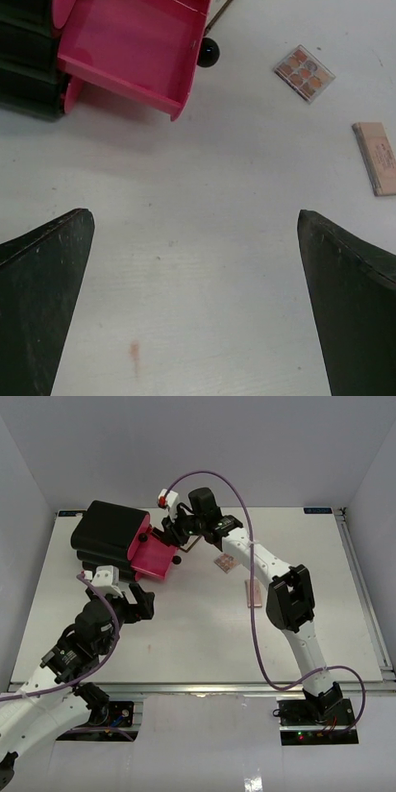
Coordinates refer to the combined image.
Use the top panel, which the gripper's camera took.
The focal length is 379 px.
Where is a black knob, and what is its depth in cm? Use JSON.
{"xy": [210, 54], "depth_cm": 38.5}
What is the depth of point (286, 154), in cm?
46.8
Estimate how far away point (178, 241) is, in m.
0.384
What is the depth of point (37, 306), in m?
0.104
